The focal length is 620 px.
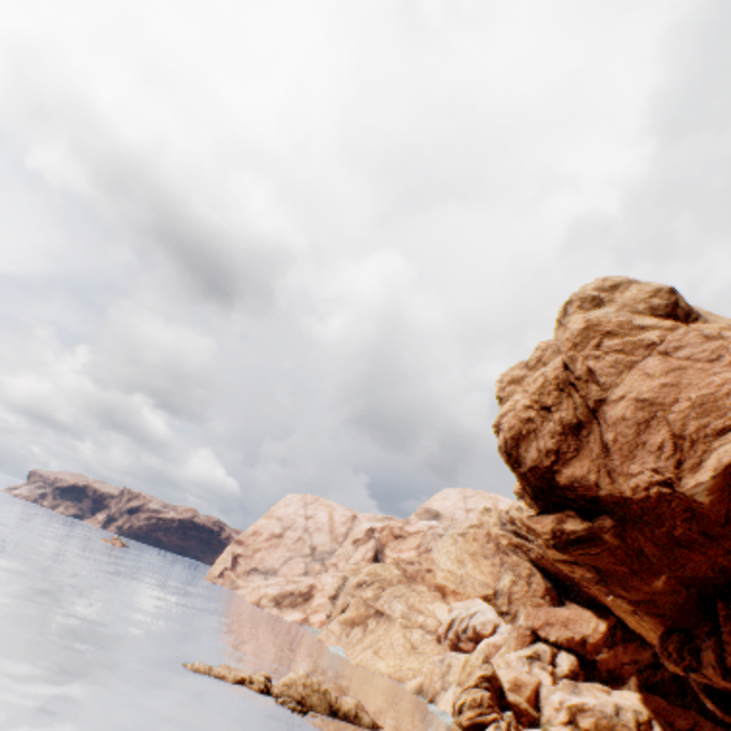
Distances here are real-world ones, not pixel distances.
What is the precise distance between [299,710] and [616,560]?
85.9 ft

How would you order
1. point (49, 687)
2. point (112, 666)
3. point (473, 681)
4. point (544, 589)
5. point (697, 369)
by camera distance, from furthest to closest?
point (544, 589)
point (473, 681)
point (112, 666)
point (697, 369)
point (49, 687)

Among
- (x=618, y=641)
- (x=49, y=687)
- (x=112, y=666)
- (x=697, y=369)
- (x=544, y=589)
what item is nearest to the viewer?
(x=49, y=687)

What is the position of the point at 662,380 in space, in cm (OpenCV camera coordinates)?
(1613, 132, 3732)

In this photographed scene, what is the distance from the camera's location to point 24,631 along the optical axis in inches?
1592

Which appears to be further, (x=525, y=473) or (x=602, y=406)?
(x=525, y=473)

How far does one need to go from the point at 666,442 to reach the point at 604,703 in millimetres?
39815

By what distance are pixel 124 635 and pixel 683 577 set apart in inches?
1715

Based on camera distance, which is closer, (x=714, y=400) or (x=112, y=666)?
(x=714, y=400)

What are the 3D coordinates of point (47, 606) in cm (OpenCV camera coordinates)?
(-2943, 2234, 5092)

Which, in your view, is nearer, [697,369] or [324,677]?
[697,369]

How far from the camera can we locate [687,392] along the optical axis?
3610 cm

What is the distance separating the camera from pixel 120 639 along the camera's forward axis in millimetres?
48427

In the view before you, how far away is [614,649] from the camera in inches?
2769

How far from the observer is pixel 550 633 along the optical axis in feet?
230

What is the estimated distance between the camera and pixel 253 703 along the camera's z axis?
43475 millimetres

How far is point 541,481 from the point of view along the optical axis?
42.2m

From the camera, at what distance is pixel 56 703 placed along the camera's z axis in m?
29.3

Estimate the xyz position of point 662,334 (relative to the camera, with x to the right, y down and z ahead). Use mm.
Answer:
(17317, -1317, 40560)

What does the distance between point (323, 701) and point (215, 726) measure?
1512 centimetres

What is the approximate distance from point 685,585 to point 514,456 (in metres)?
12.5

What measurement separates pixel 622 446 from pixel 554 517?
6.91 m

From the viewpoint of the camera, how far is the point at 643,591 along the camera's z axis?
131ft
